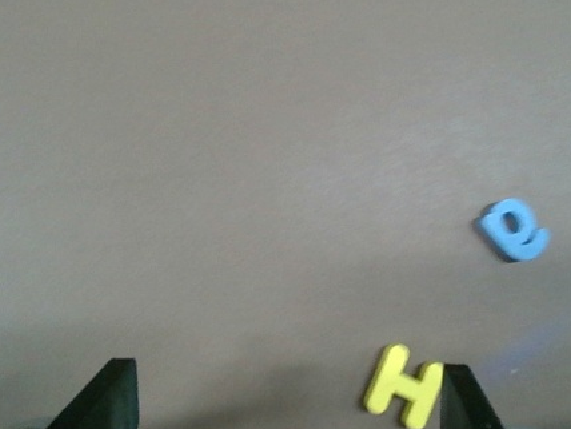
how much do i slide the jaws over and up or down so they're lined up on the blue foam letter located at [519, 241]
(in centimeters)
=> right 10.8 centimeters / up 3.0 centimeters
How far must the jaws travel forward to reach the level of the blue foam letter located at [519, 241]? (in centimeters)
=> 9.5 centimeters
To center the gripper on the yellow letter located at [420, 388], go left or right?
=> right
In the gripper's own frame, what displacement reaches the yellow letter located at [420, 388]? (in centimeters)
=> right 5.5 centimeters / down 3.4 centimeters / forward 7.1 centimeters
